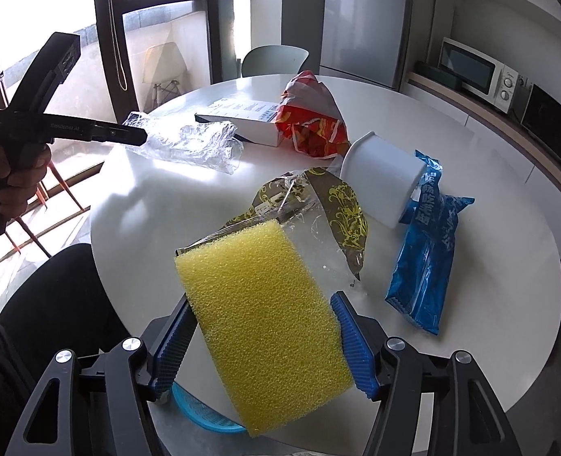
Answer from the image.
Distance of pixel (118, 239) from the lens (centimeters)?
18.1

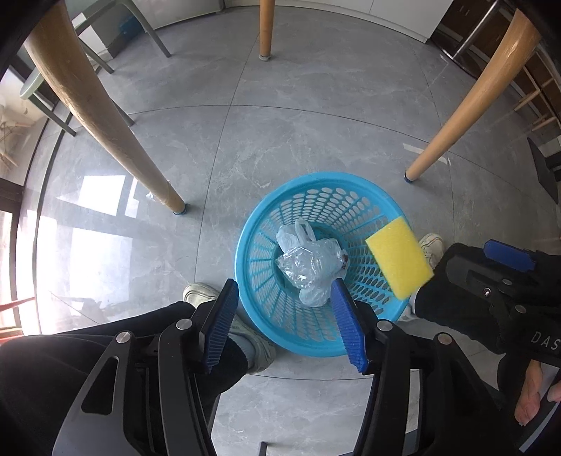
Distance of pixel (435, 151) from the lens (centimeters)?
37.7

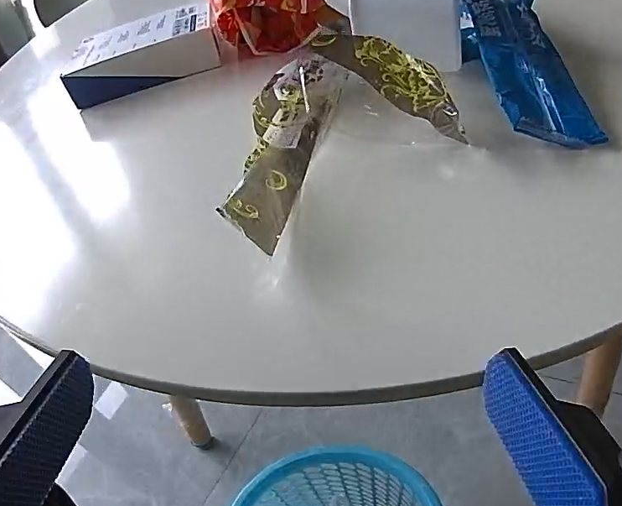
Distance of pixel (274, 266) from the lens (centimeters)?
20.2

